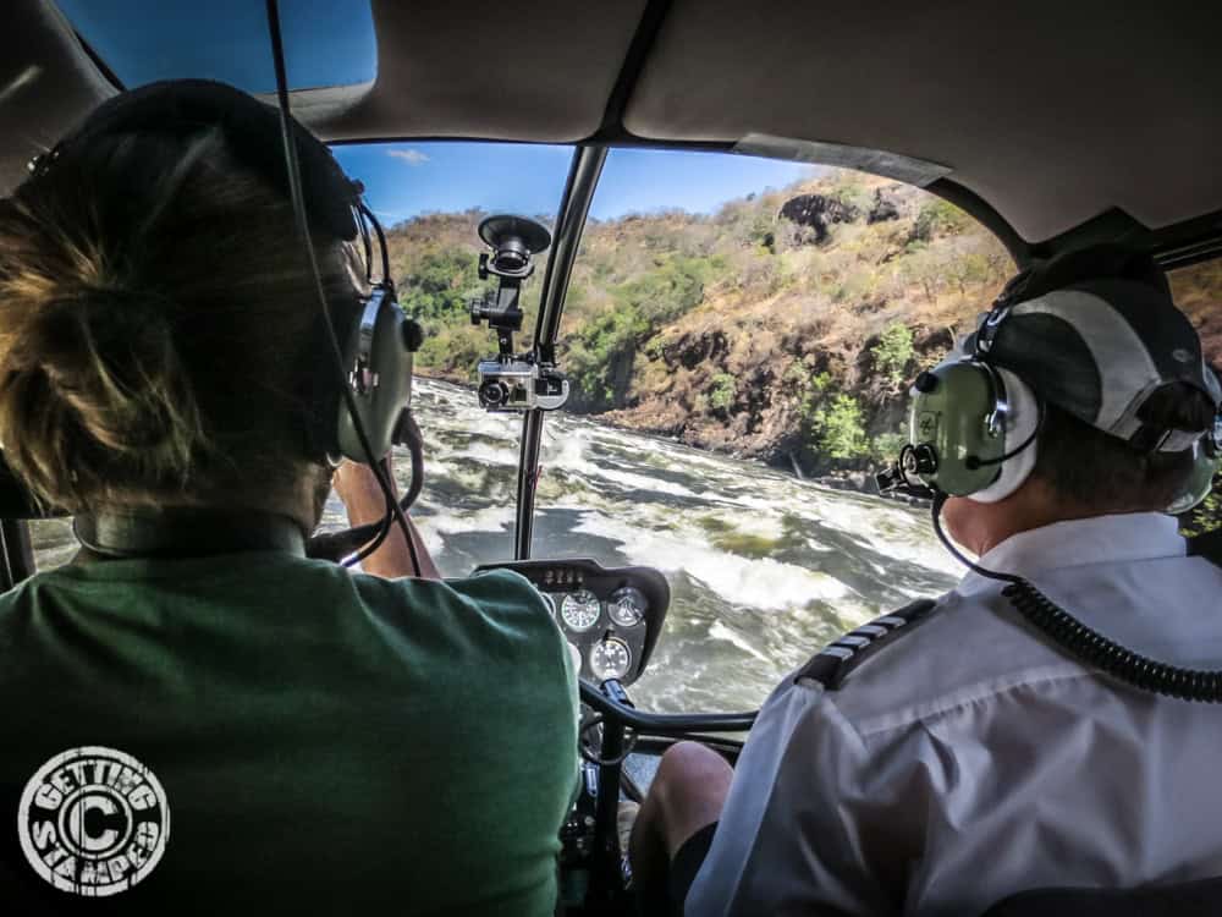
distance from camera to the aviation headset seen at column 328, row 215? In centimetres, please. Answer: approximately 44.4 centimetres
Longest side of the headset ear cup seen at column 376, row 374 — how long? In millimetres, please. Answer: approximately 103 millimetres
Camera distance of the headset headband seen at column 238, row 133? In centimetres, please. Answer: approximately 41.1 centimetres
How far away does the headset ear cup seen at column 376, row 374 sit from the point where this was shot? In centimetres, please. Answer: approximately 46.5 centimetres
